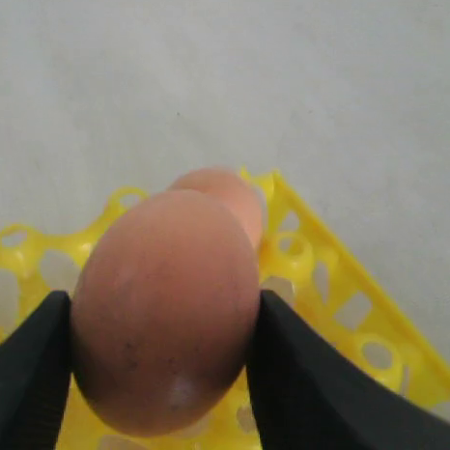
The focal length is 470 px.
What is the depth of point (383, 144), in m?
0.294
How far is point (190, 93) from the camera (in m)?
0.328
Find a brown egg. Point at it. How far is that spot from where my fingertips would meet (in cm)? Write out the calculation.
Where the fingertips would meet: pixel (162, 324), depth ~ 12.0 cm
Brown egg: pixel (164, 305), depth ~ 9.4 cm
Forward = object depth - fingertip depth = 9.4 - 12.0 = -2.6 cm
Right of the fingertips ~ 0.1 cm
Down from the fingertips ~ -1.1 cm
Straight-line distance = sqrt(forward**2 + right**2 + down**2) = sqrt((-2.6)**2 + 0.1**2 + (-1.1)**2) = 2.8 cm
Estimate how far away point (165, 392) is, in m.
0.095
